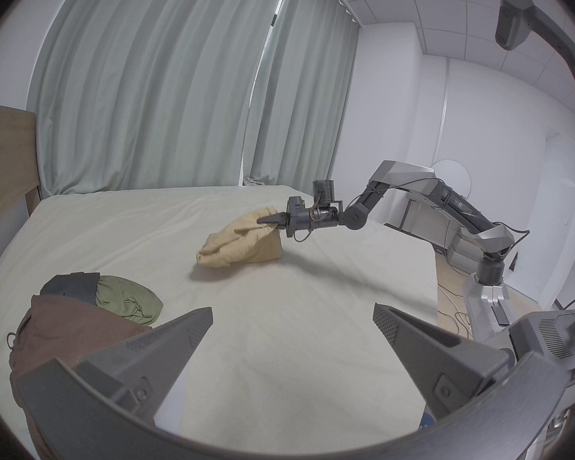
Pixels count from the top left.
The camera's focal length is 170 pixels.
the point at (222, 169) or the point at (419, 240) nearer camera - The point at (419, 240)
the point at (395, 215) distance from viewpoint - 7.5 feet
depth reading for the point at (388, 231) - 3.3 feet
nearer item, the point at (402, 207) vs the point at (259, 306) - The point at (259, 306)
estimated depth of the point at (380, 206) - 7.1 feet
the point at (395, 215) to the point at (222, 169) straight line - 7.7 feet
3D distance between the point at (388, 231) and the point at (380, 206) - 4.4 feet
